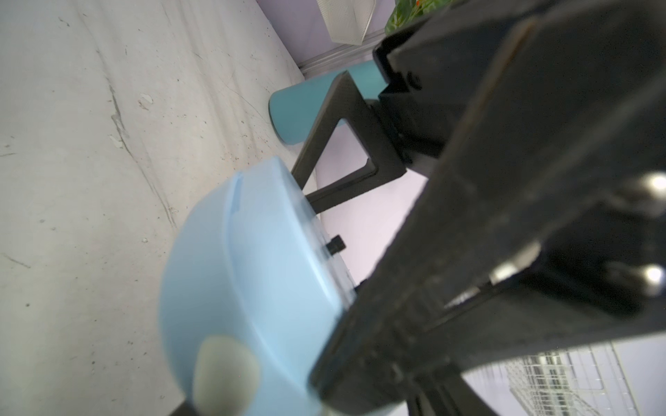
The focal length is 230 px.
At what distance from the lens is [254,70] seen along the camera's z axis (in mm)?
415

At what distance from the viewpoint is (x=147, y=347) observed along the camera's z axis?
0.179m

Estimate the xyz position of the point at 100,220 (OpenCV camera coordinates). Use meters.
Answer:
(-0.162, 0.012, 0.166)

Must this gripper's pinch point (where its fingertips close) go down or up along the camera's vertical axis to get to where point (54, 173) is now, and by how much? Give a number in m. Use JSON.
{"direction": "up", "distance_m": 0.068}

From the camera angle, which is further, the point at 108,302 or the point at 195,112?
the point at 195,112

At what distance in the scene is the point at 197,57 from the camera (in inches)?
11.29

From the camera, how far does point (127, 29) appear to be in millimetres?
211

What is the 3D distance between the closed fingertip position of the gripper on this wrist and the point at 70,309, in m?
0.168

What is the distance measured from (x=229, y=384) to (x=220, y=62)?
37.8 centimetres

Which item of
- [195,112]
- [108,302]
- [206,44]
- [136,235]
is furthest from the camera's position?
[206,44]

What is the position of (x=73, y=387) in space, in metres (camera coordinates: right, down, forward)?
(-0.152, 0.103, 0.139)

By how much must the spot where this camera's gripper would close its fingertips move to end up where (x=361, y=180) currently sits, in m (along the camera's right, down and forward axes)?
(0.019, -0.063, 0.044)

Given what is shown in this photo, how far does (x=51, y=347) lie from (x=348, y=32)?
1.758 ft

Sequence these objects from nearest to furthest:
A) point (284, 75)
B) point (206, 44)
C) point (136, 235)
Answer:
point (136, 235), point (206, 44), point (284, 75)

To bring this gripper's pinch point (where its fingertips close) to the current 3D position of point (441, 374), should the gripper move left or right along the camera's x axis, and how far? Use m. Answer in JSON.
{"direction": "right", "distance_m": 0.025}

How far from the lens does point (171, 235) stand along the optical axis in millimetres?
214

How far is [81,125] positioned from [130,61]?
7.8 centimetres

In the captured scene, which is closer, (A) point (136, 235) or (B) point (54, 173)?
(B) point (54, 173)

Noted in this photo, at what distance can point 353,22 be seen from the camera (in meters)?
0.431

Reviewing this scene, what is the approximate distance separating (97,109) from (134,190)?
6.1cm

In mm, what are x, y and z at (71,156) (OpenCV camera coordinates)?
(-174, -30, 158)

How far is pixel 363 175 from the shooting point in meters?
0.140

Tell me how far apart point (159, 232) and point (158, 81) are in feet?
0.458

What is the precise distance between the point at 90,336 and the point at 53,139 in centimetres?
12.1

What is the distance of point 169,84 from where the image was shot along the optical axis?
241 mm

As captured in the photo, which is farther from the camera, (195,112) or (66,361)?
(195,112)

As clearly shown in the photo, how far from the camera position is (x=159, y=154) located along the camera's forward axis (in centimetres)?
21.7
